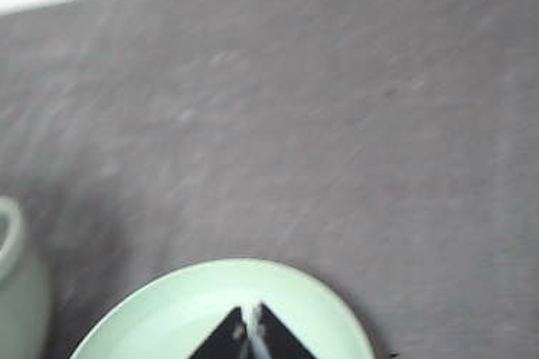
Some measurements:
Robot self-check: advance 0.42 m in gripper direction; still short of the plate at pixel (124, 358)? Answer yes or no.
no

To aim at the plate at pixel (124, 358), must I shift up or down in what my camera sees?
down

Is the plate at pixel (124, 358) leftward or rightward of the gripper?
left

